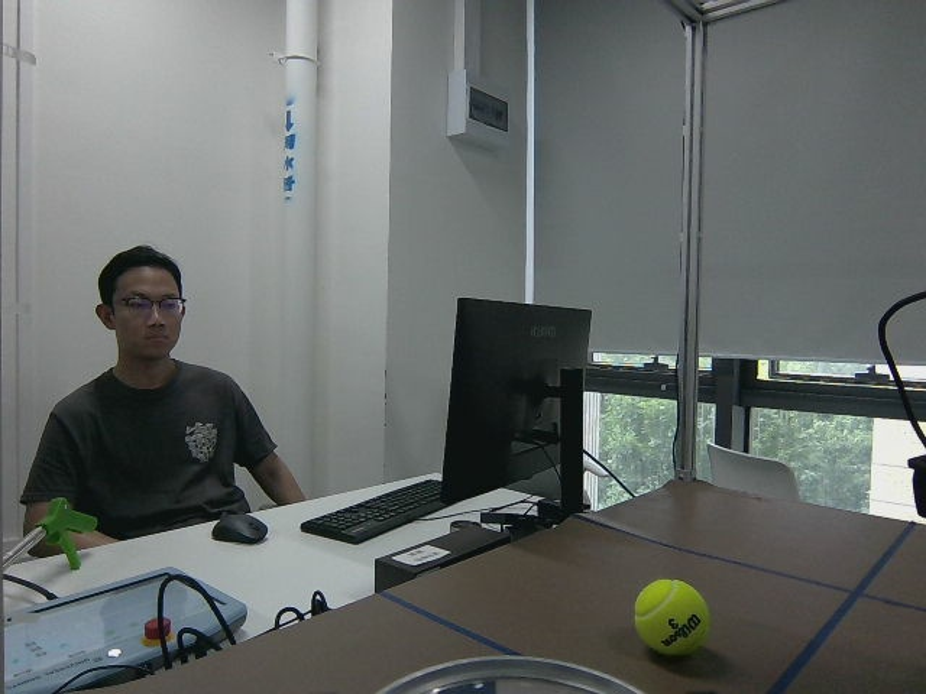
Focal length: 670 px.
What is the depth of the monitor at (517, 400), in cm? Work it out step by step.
Real span ≈ 31.4 cm
Edges: (512, 483), (524, 304)
Apparent span = √((524 − 512)² + (483 − 304)²) = 179 px
Distance = focal length × real span ÷ apparent span = 670 × 31.4 ÷ 179 = 117.5 cm
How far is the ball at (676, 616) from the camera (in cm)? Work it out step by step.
Real span ≈ 6.6 cm
Edges: (635, 616), (709, 616)
Apparent span = 709 − 635 = 74 px
Distance = focal length × real span ÷ apparent span = 670 × 6.6 ÷ 74 = 59.8 cm
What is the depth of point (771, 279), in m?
2.415
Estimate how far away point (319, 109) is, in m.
2.551
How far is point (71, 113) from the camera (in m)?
2.079
